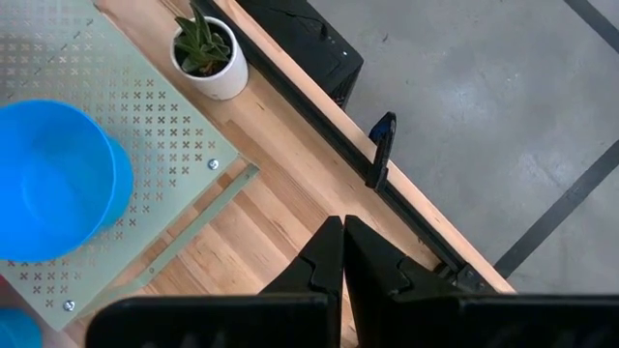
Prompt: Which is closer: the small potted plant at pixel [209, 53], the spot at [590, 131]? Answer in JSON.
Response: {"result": "small potted plant at pixel [209, 53]"}

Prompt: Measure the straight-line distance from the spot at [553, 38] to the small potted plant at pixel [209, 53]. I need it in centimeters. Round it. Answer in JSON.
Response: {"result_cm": 152}

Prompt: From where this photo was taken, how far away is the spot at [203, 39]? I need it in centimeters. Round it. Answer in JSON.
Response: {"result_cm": 35}

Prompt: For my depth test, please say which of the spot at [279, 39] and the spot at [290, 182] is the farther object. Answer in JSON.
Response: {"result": "spot at [279, 39]"}

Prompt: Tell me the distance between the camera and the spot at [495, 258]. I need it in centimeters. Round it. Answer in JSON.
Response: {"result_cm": 123}

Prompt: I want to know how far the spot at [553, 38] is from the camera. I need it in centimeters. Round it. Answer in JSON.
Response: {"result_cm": 129}

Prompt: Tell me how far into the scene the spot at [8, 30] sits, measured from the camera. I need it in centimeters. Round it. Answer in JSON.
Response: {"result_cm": 28}

